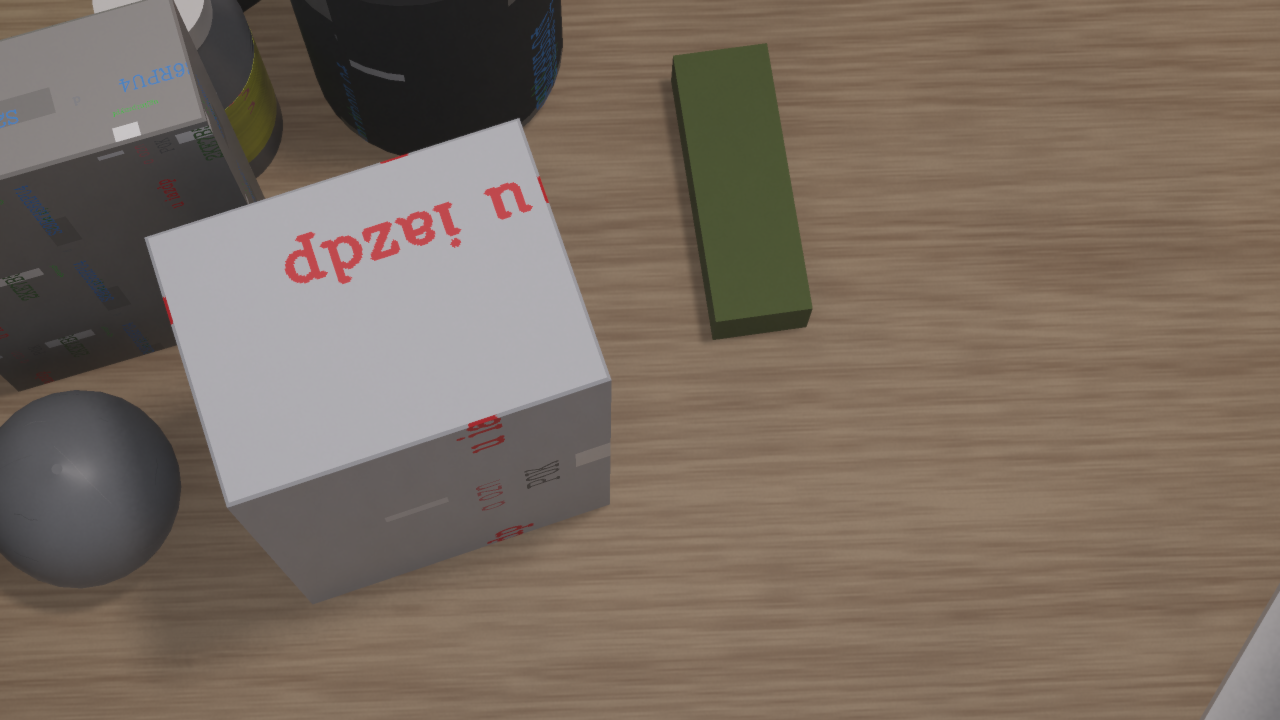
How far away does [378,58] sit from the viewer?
0.620 m

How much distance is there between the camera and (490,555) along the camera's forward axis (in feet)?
2.214

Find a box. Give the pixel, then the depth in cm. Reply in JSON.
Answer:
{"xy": [392, 362], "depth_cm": 52.6}

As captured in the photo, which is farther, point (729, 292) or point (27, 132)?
point (729, 292)

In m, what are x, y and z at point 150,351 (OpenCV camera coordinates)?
(-0.148, -0.003, 0.686)

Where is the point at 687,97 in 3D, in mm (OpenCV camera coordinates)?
(14, -80, 689)

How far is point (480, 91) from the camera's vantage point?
2.139ft

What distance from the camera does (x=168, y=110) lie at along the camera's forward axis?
531 mm

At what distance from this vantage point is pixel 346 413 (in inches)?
20.57

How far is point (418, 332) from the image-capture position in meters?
0.527

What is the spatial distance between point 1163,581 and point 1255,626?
1.16 inches

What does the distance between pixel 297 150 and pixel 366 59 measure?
89mm

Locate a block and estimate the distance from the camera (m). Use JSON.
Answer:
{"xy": [740, 192], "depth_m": 0.682}

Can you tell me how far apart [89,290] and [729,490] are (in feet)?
0.646

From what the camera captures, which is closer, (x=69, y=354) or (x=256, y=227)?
(x=256, y=227)

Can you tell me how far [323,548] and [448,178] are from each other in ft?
0.385

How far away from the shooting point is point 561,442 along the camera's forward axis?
57.2cm

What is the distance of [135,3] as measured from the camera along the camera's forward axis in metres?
0.538

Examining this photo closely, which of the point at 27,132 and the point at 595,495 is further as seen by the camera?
the point at 595,495
